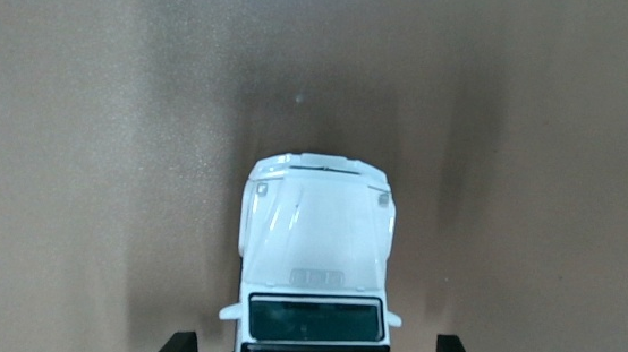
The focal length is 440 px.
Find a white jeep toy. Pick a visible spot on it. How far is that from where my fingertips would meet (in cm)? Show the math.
Where the fingertips would meet: at (320, 349), depth ≈ 16.4 cm
White jeep toy: at (316, 256), depth ≈ 13.8 cm
Forward = object depth - fingertip depth = 13.8 - 16.4 = -2.6 cm
Right of the fingertips ≈ 0.0 cm
Down from the fingertips ≈ -3.9 cm
Total distance = √(forward² + right² + down²) = √((-2.6)² + 0.0² + (-3.9)²) = 4.7 cm
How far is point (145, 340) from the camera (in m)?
0.165
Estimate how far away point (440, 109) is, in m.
0.167
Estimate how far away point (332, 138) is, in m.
0.163
